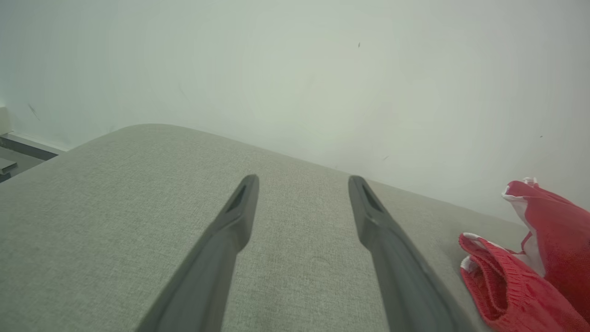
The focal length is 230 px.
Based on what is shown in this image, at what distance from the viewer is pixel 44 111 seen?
63.6cm

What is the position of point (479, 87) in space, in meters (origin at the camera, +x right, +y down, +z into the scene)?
(0.456, -0.177, 0.541)

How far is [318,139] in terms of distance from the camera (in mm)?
620

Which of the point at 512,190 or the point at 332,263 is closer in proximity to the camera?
the point at 332,263

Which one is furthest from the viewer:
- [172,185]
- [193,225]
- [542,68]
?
[542,68]

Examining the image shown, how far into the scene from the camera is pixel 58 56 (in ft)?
1.86

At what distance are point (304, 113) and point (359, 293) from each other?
17.90 inches

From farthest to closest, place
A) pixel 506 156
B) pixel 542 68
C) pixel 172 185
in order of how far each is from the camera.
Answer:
pixel 506 156
pixel 542 68
pixel 172 185

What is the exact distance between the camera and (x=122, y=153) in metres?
0.32

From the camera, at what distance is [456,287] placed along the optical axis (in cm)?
25.0

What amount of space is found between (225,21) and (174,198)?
444 millimetres

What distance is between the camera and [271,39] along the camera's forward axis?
20.64 inches

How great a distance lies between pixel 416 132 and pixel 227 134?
1.685ft

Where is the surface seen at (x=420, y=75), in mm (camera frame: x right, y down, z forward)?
(304, -203, 537)

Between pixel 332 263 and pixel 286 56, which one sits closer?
pixel 332 263

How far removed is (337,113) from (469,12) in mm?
363

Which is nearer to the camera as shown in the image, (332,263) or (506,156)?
(332,263)

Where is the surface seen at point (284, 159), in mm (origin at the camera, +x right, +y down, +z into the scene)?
(-19, 0, 428)

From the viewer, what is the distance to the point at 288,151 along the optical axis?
25.18 inches

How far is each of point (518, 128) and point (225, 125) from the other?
79.0 centimetres

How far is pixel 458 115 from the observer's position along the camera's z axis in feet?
1.88

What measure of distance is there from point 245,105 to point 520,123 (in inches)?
28.79

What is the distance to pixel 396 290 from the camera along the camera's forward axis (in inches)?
2.42
